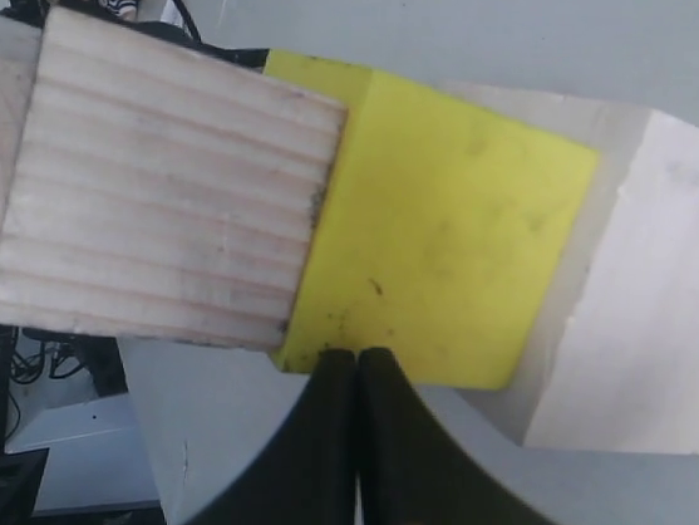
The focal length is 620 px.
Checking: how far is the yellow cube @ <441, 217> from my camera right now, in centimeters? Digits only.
12.6

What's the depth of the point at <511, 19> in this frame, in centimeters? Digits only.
29.4

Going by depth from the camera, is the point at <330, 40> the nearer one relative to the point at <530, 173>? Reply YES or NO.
NO

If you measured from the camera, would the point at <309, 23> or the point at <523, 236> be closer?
point at <523, 236>

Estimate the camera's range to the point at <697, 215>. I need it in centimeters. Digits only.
14.7

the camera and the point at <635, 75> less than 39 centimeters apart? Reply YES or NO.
YES

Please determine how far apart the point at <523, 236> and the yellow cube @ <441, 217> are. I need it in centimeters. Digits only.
2.3

